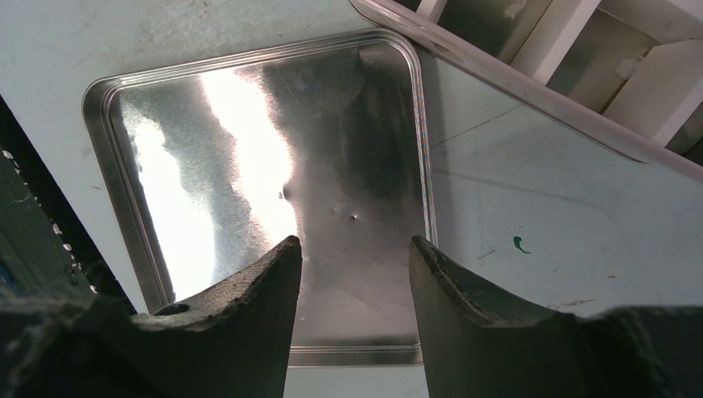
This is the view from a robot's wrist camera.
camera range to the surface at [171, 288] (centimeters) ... 23.6
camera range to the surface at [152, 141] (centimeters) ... 20.7
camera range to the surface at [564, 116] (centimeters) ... 15.9
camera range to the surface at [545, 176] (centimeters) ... 18.0
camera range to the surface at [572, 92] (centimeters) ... 16.4
